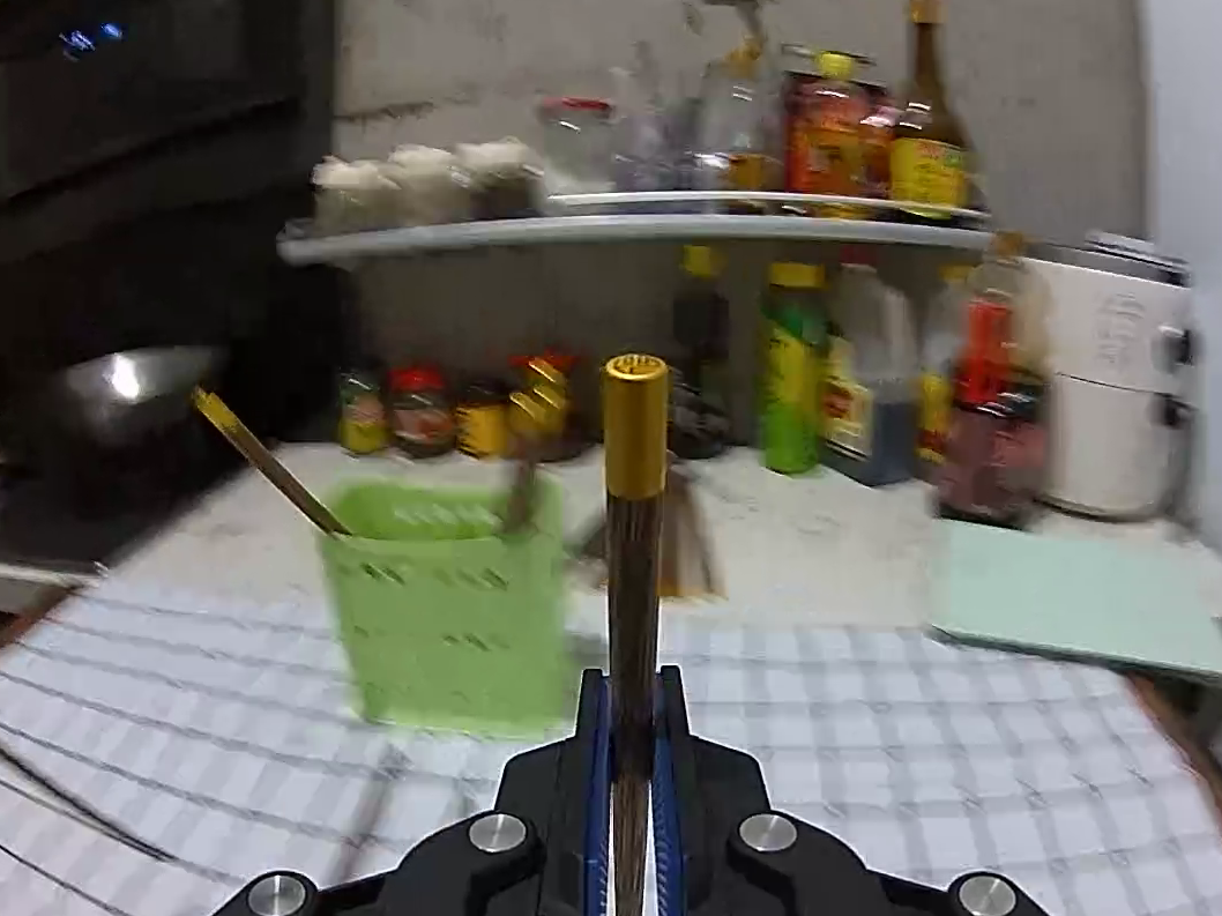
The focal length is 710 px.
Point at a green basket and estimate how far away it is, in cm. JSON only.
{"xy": [454, 616], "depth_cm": 37.7}
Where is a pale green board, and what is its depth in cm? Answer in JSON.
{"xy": [1102, 601], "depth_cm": 49.4}
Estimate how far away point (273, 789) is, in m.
0.348
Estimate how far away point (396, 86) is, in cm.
74.9
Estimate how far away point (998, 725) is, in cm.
38.8
